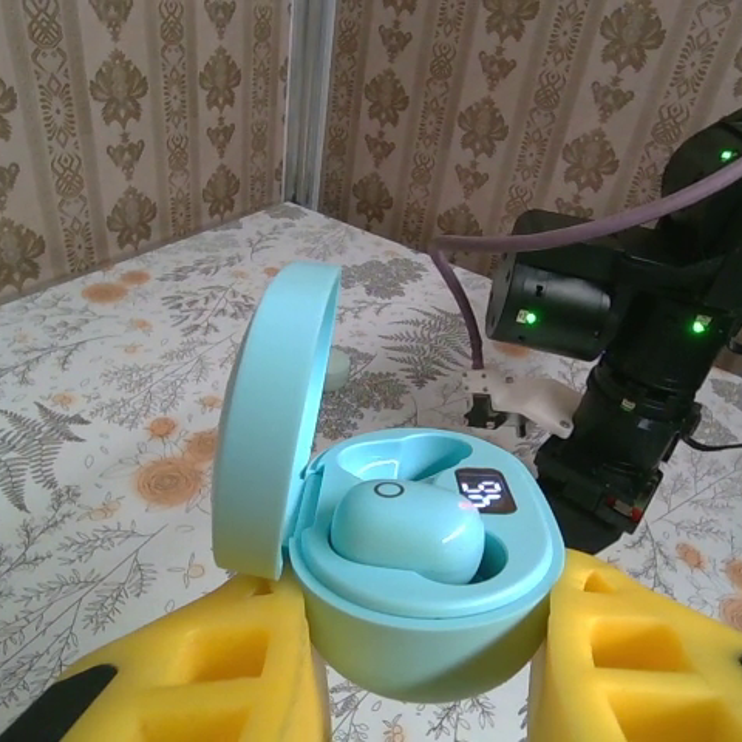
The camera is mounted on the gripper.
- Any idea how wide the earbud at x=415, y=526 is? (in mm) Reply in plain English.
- Side to side, the width of the earbud at x=415, y=526 is about 12 millimetres.
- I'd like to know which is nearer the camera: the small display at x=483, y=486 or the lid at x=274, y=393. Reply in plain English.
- When the small display at x=483, y=486 and the lid at x=274, y=393 are compared by distance to the camera, the closer is the lid.
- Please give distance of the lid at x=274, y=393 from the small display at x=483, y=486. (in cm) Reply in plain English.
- Taking depth into account, the lid at x=274, y=393 and the small display at x=483, y=486 are 4.6 centimetres apart.
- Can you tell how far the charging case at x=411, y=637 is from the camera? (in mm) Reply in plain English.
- From the lens, the charging case at x=411, y=637 is about 70 millimetres away.
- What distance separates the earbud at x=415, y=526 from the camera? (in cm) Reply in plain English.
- Measured from the camera, the earbud at x=415, y=526 is 7.7 centimetres away.
